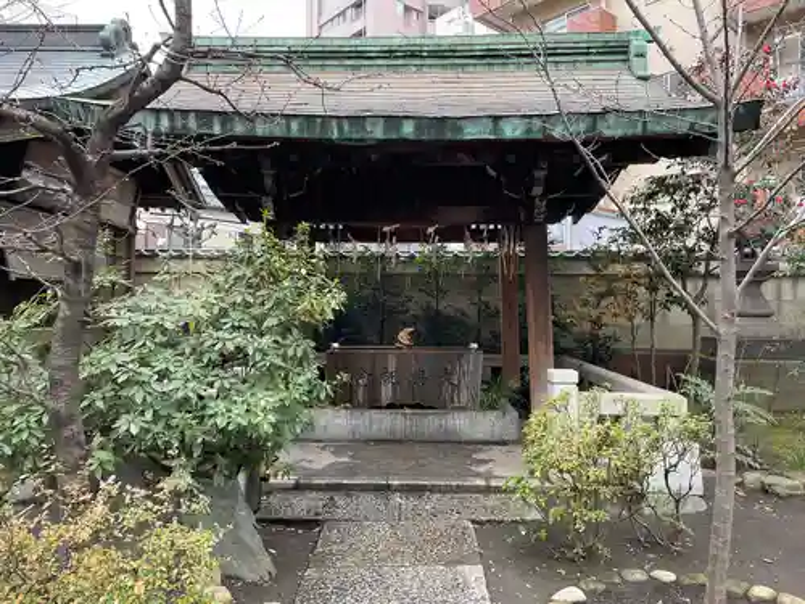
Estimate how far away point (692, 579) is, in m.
3.402
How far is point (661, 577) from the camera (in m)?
3.441
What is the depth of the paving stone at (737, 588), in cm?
332.6
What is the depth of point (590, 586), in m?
3.344
